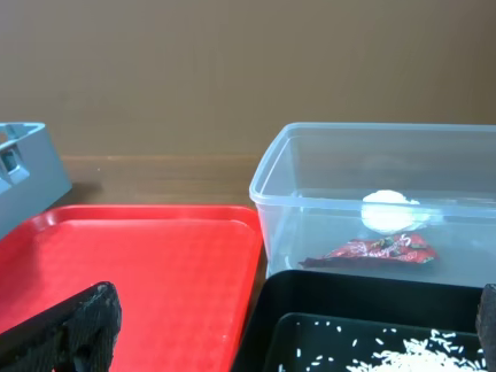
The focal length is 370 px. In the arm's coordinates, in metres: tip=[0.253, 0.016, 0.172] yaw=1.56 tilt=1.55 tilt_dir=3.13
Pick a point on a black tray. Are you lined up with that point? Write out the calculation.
Black tray: pixel (316, 295)
Going straight down, the gripper lands: below the picture
Error right in the picture ~ 0.008 m
Error up in the picture ~ 0.163 m
Picture right, in the arm's axes = (cos(yaw), sin(yaw)) = (cos(1.56), sin(1.56)) = (0.011, 1.000)
Picture up, in the arm's axes = (-sin(yaw), cos(yaw)) = (-1.000, 0.011)
Move = error right * picture right + error up * picture up = 0.008 * (0.011, 1.000) + 0.163 * (-1.000, 0.011) = (-0.163, 0.010) m
Target = tip + move = (0.253, 0.016) + (-0.163, 0.010) = (0.090, 0.026) m
Distance to move = sqrt((-0.163)**2 + 0.010**2) = 0.163 m
Lined up (within 0.02 m)? 0.163 >= 0.02, so no
